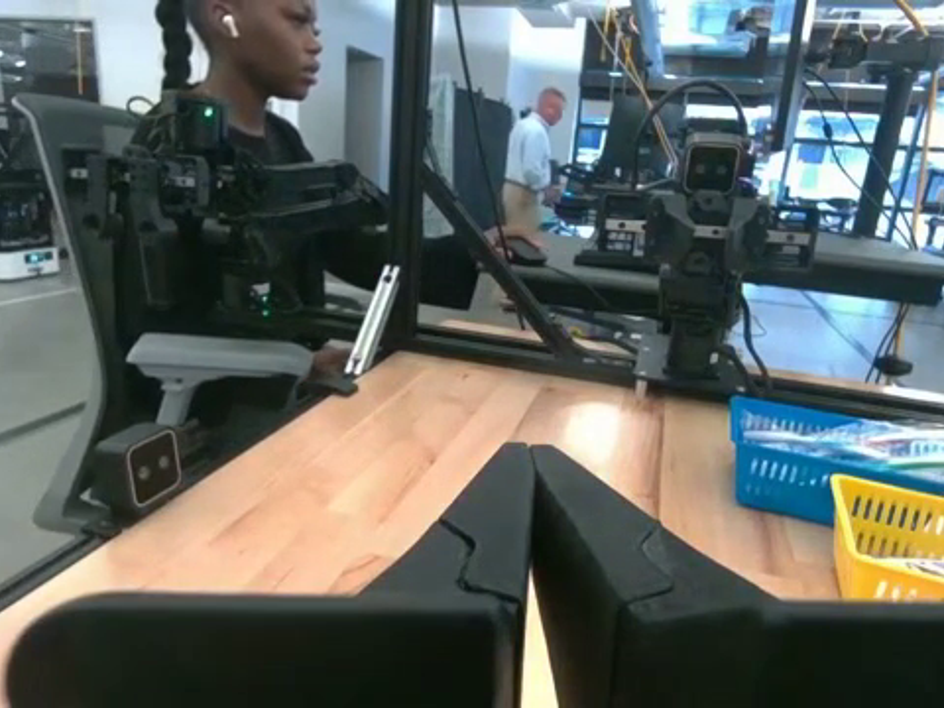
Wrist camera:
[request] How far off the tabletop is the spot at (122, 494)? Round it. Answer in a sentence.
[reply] It's 1 inch up.
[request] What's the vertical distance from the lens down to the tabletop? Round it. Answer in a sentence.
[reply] The camera is at 10 inches.
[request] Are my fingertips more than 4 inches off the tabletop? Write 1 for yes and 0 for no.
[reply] 1
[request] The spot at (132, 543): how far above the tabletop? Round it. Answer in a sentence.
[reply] Its height is 0 inches.
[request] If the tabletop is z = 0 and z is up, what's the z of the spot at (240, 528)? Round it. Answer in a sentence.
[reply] Its height is 0 inches.
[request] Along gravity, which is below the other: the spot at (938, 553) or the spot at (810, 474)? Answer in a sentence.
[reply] The spot at (938, 553) is lower.
